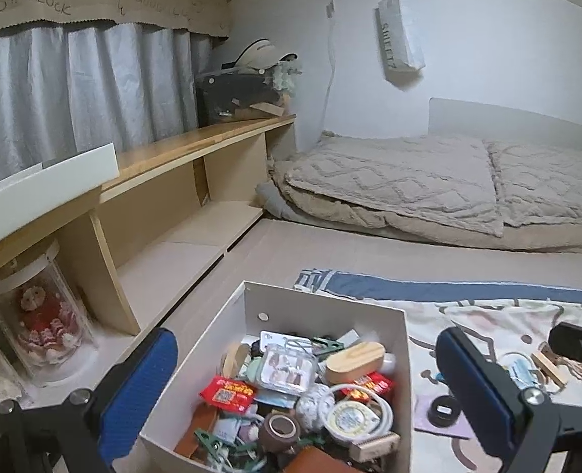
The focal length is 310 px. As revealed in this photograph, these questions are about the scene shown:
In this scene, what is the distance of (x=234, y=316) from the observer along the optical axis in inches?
18.39

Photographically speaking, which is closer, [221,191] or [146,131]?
[146,131]

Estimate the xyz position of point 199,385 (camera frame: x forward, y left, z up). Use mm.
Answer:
(358, 120, -193)

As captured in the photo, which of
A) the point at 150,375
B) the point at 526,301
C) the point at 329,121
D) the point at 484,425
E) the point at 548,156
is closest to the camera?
the point at 484,425

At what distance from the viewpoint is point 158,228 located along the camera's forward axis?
0.898 m

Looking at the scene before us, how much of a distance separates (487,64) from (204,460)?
143.6cm

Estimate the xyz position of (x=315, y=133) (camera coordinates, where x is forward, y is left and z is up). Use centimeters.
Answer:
(127.0, -10.1, 43.9)

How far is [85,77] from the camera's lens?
1.961ft

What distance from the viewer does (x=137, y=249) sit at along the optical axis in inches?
32.03

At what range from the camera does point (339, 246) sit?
0.855 m

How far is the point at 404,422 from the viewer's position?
280 mm

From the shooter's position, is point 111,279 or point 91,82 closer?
point 111,279

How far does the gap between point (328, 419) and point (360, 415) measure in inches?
1.41

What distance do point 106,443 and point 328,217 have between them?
0.901m

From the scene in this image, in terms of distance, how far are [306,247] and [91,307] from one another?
56.7 centimetres

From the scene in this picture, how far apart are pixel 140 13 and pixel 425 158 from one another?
40.96 inches

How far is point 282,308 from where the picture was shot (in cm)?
49.5

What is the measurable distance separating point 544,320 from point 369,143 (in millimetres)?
861

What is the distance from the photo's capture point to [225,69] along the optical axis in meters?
1.039

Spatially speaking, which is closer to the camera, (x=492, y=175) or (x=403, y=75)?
(x=492, y=175)

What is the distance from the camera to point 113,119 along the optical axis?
71.7 centimetres

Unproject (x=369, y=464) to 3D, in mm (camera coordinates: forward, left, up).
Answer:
(262, -83, -247)

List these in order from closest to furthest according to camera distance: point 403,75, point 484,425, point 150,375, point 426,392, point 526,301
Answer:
point 484,425
point 150,375
point 426,392
point 526,301
point 403,75
